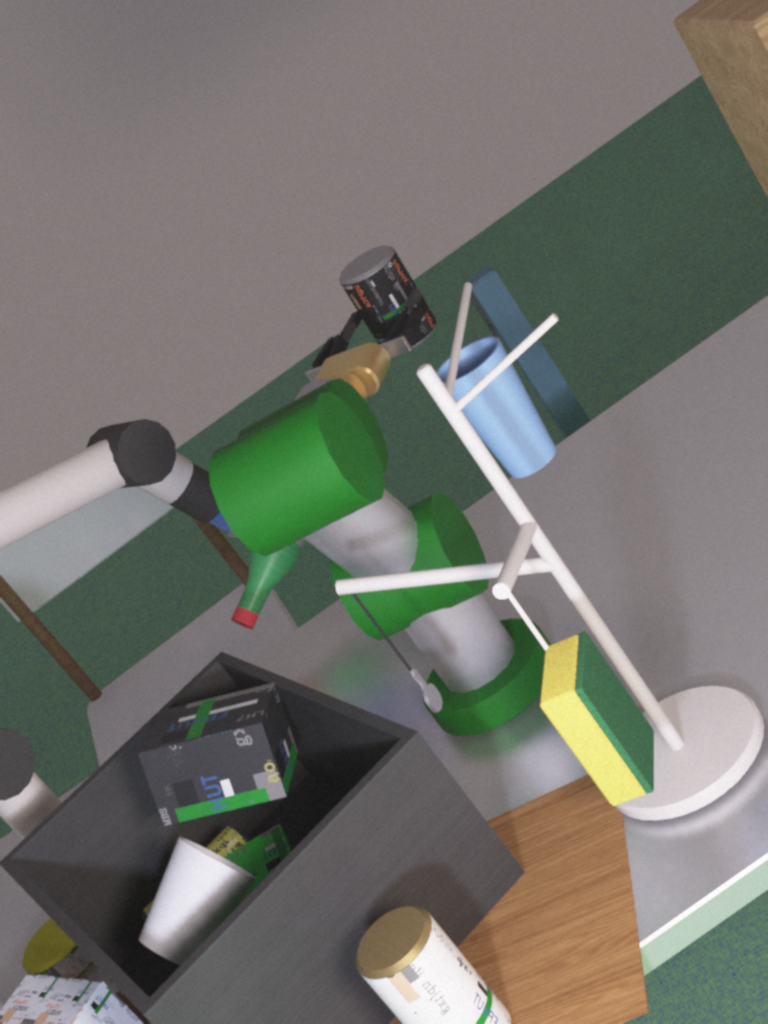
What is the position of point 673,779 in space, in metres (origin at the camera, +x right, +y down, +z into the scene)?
(0.238, 0.220, 1.257)

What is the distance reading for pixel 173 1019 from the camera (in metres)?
1.147

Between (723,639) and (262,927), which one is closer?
(262,927)

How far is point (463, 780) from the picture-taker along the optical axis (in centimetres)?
146.1

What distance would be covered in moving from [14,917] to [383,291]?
0.835 m

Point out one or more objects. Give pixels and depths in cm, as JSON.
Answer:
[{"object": "cup", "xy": [501, 409], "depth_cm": 130.1}, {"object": "key", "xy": [428, 692], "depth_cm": 130.0}]

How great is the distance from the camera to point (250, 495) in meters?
1.319

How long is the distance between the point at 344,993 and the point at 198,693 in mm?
424

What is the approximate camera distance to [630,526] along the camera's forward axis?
1.666m

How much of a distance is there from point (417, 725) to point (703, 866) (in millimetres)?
464

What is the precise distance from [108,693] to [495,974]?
1912 millimetres

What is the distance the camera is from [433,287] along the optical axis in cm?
555.5

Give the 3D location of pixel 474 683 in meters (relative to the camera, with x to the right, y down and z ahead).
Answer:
(0.089, 0.169, 1.506)

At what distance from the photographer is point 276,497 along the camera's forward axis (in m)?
1.314

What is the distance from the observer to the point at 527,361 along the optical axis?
7.975ft

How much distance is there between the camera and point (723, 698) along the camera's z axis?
1305 mm

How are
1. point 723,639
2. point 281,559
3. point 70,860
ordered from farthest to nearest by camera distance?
point 281,559
point 70,860
point 723,639

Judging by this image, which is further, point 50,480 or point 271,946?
point 50,480
